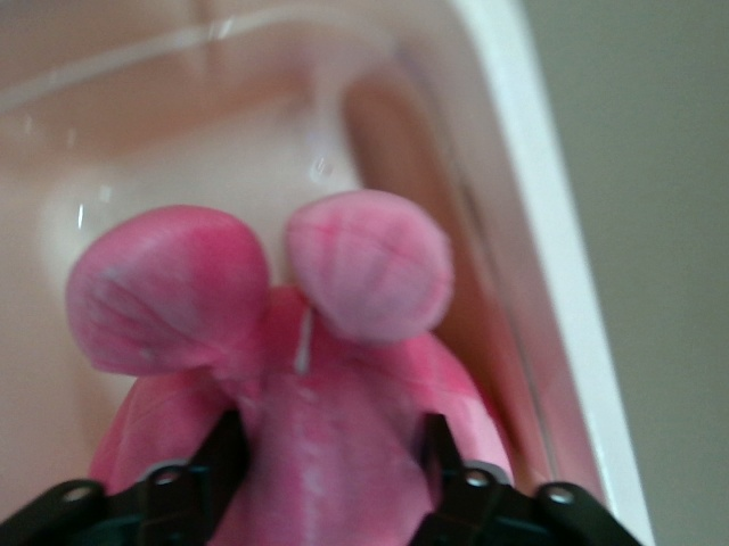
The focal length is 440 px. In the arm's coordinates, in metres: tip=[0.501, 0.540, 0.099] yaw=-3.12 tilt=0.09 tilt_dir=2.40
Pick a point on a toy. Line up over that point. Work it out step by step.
Toy: pixel (330, 366)
Spot straight below the gripper: (338, 435)
Error right in the image ≈ -0.001 m
Error up in the image ≈ 0.029 m
Image right, in the arm's axes = (cos(yaw), sin(yaw)) = (cos(-3.12), sin(-3.12)) = (-1.000, -0.022)
Image up, in the arm's axes = (-sin(yaw), cos(yaw)) = (0.022, -1.000)
Move = error right × image right + error up × image up = -0.001 × (-1.000, -0.022) + 0.029 × (0.022, -1.000) = (0.002, -0.029) m
Goal = tip + move = (0.501, 0.540) + (0.002, -0.029) = (0.503, 0.511) m
Distance to move = √(0.002² + (-0.029)²) = 0.029 m
Lined up before moving (within 0.02 m)? 0.029 ≥ 0.02, so no
